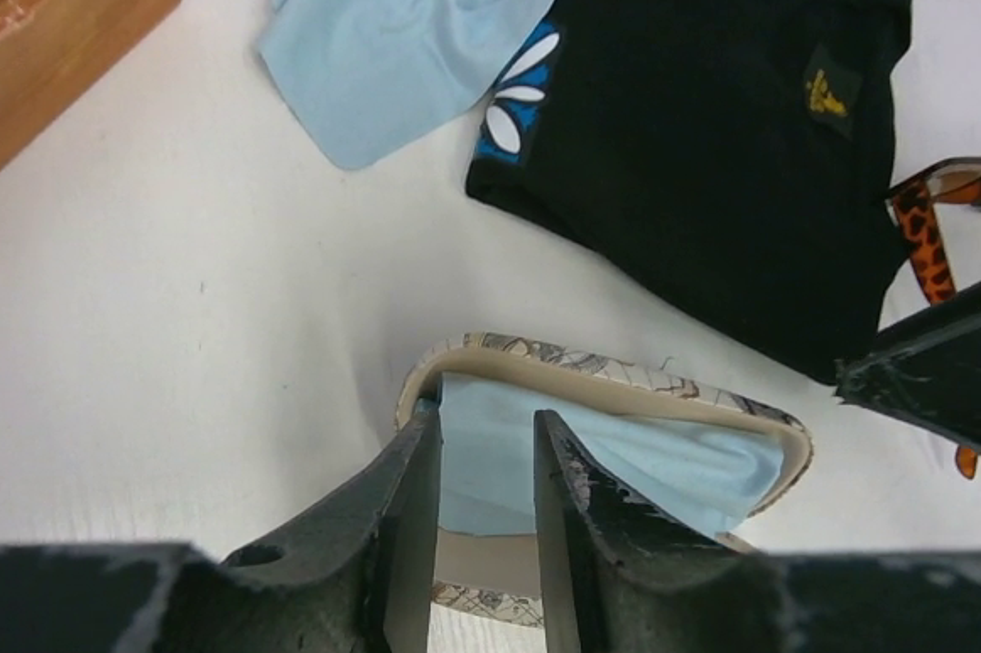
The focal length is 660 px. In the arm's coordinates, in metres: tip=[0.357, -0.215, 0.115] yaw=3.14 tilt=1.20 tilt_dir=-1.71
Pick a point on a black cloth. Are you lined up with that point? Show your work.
Black cloth: at (708, 137)
Where the gripper would land if lowered vertically: (397, 469)
Gap right in the picture ≈ 0.133 m
Gap up in the picture ≈ 0.151 m
Picture right, in the arm's axes = (cos(yaw), sin(yaw)) = (cos(3.14), sin(3.14)) = (-1.000, 0.002)
Picture up, in the arm's axes = (-sin(yaw), cos(yaw)) = (-0.002, -1.000)
Move = gap right × picture right + gap up × picture up = 0.133 × (-1.000, 0.002) + 0.151 × (-0.002, -1.000) = (-0.133, -0.151) m
Goal = tip + move = (0.357, -0.215) + (-0.133, -0.151) = (0.224, -0.366) m
Length of the move = √((-0.133)² + (-0.151)²) = 0.201 m
Lined up (within 0.02 m)? 0.201 ≥ 0.02, so no
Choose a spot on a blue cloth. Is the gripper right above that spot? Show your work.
Blue cloth: at (392, 32)
Where the gripper would land if lowered vertically: (397, 469)
Gap right in the picture ≈ -0.011 m
Gap up in the picture ≈ 0.182 m
Picture right, in the arm's axes = (cos(yaw), sin(yaw)) = (cos(3.14), sin(3.14)) = (-1.000, 0.002)
Picture up, in the arm's axes = (-sin(yaw), cos(yaw)) = (-0.002, -1.000)
Move = gap right × picture right + gap up × picture up = -0.011 × (-1.000, 0.002) + 0.182 × (-0.002, -1.000) = (0.011, -0.182) m
Goal = tip + move = (0.357, -0.215) + (0.011, -0.182) = (0.368, -0.397) m
Length of the move = √(0.011² + (-0.182)²) = 0.182 m
Lined up (within 0.02 m)? 0.182 ≥ 0.02, so no
